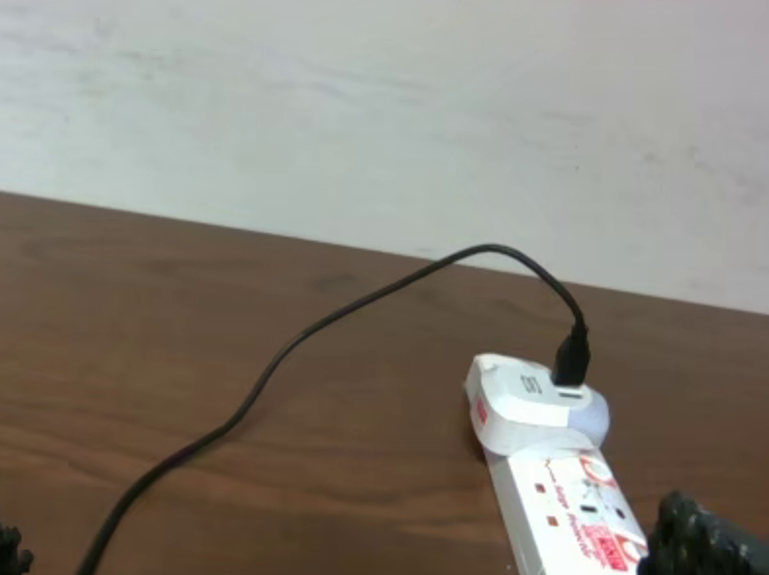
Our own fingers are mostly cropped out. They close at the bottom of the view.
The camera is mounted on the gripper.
For alignment with the white adapter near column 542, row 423, is a rightward move of the end effector required? Answer yes or no.
=> Yes.
